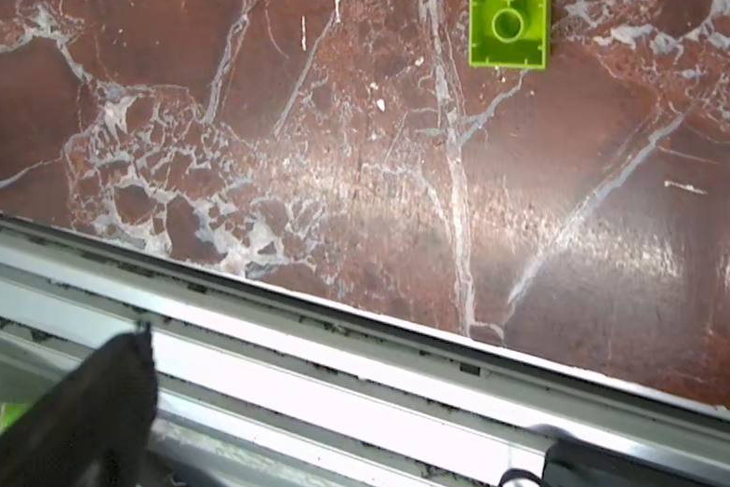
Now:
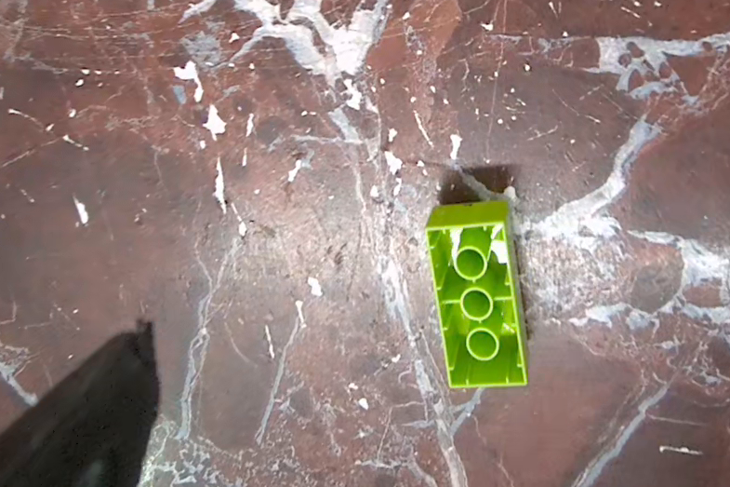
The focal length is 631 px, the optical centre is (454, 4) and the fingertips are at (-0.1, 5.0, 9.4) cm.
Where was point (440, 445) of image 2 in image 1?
[447, 156]
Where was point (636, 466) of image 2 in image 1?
[638, 199]
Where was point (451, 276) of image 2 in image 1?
out of view
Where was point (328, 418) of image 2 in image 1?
[345, 116]
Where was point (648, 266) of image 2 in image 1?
out of view
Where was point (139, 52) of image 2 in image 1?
out of view
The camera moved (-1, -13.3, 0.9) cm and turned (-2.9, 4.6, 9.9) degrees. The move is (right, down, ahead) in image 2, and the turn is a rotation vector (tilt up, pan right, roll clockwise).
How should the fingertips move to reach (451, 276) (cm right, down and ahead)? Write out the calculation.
Same point in image 1: out of view, so can't triangulate
Depth by eye ≈ 25.6 cm
Right of the camera ≈ -0.1 cm
Down from the camera ≈ 10.3 cm
Offset = (right, down, depth) - fingertips = (-0.1, 10.3, 25.6) - (-0.1, 5.0, 9.4) = (0.0, 5.3, 16.2) cm
Between the fingers? no
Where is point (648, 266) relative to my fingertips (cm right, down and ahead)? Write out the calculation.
Same point in image 1: out of view, so can't triangulate
Depth by eye ≈ 25.7 cm
Right of the camera ≈ 7.9 cm
Down from the camera ≈ 10.0 cm
Offset = (right, down, depth) - fingertips = (7.9, 10.0, 25.7) - (-0.1, 5.0, 9.4) = (8.0, 5.0, 16.3) cm
Between the fingers? no
